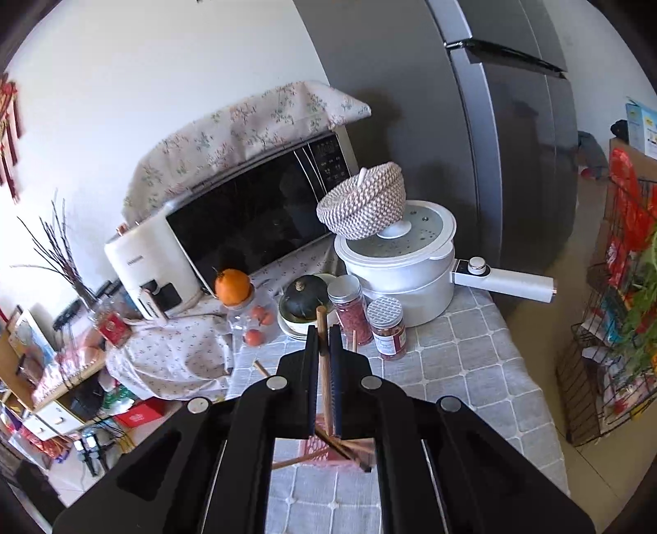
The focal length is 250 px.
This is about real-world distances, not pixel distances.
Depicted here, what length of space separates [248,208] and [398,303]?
39.1cm

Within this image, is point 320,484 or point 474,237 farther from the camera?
point 474,237

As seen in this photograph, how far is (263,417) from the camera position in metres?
0.06

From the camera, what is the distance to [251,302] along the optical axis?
1.845 feet

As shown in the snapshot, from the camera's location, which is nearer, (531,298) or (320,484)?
(320,484)

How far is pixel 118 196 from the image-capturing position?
2.154ft

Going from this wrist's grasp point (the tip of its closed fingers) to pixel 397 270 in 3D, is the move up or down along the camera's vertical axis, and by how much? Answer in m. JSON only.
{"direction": "up", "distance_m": 0.039}

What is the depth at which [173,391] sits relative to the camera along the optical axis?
0.66 m

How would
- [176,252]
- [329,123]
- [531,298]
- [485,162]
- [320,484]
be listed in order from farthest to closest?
[176,252] > [329,123] > [485,162] > [531,298] > [320,484]

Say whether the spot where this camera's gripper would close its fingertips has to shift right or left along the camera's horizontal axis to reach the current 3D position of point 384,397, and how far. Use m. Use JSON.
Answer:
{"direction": "right", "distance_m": 0.018}

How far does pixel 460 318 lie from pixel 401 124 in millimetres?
505

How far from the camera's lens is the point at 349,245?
0.47 meters

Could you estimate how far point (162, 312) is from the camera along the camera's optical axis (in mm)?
574

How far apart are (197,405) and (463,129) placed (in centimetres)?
58.1

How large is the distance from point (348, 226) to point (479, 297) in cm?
32.4

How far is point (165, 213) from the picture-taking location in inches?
19.08

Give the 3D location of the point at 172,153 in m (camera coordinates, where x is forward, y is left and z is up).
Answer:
(0.418, 0.316, 0.248)

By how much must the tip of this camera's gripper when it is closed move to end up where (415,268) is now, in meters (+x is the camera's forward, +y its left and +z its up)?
(0.259, -0.146, 0.041)

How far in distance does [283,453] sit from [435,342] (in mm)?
349

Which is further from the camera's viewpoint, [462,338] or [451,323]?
[451,323]

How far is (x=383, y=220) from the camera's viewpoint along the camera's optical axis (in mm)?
409

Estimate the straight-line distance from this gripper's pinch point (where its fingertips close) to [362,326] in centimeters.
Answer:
35.5

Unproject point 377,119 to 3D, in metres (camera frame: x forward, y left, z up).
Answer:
(0.645, -0.160, 0.454)

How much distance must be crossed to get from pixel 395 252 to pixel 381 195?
9.7 centimetres

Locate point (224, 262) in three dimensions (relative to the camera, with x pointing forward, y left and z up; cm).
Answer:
(59.2, 24.4, 2.2)

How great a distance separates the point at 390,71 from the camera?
0.47 m

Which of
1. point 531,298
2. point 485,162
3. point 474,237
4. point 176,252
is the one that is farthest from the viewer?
point 176,252
